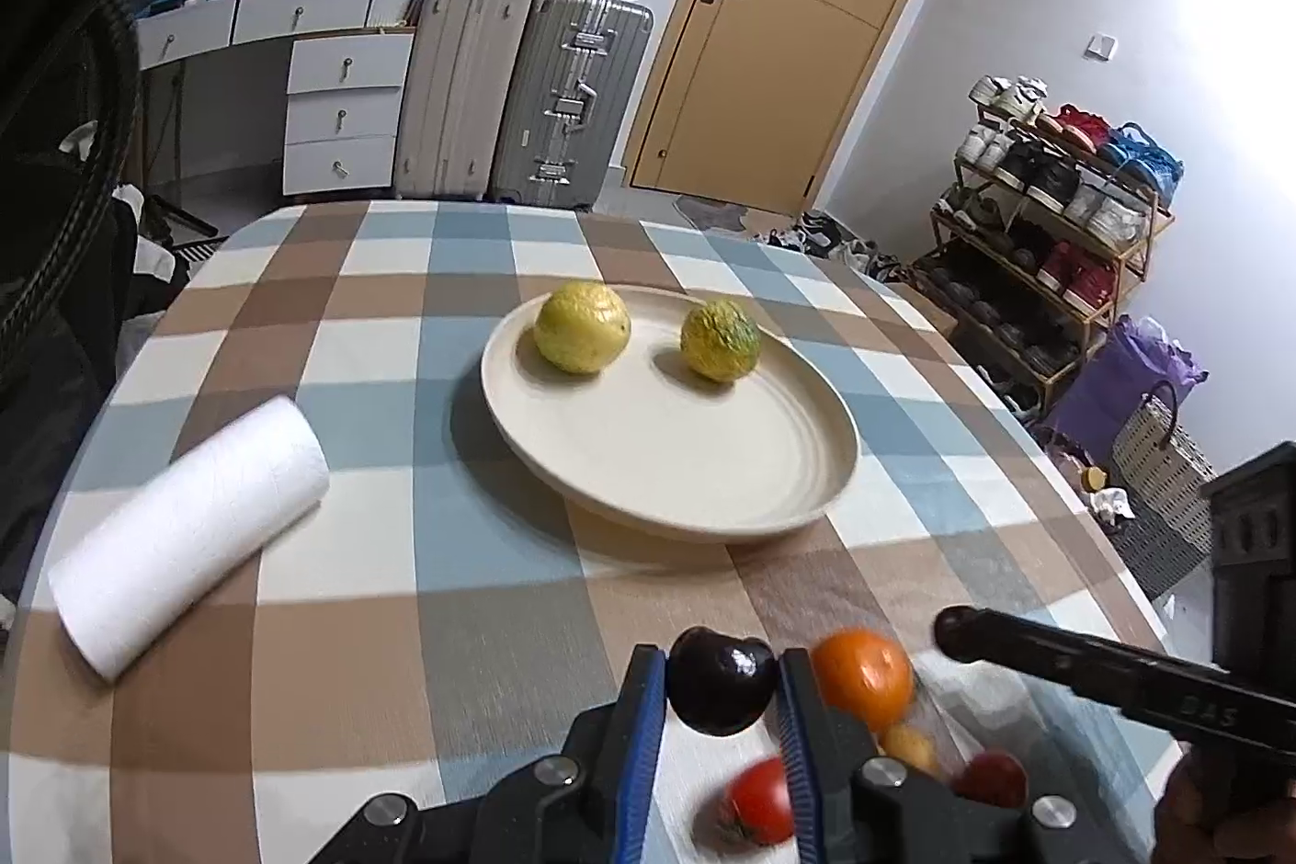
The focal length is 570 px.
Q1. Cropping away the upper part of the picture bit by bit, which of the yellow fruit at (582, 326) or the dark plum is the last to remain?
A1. The dark plum.

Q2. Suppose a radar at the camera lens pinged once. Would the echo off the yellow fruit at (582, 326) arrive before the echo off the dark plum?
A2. No.

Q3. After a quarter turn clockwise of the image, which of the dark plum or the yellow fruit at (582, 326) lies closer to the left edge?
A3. The dark plum.

